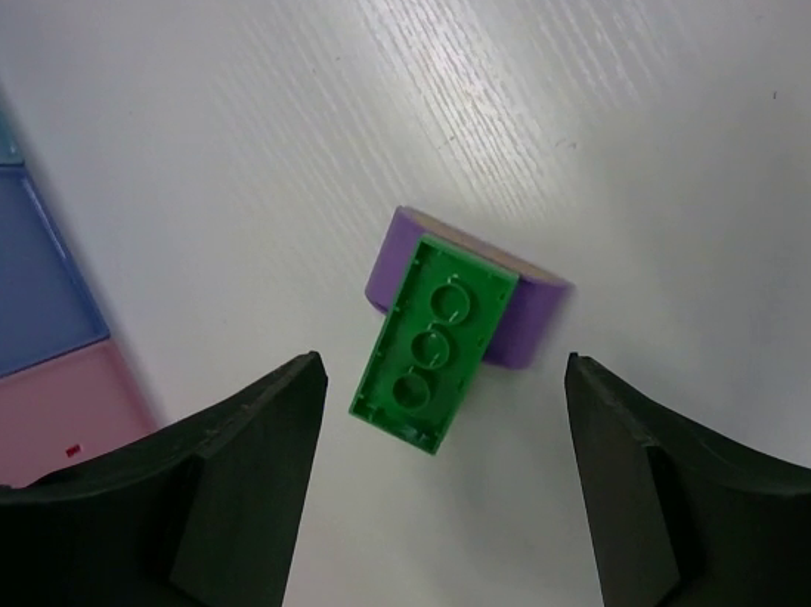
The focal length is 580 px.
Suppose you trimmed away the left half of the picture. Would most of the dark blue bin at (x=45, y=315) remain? No
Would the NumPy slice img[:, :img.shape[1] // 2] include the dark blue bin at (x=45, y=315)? Yes
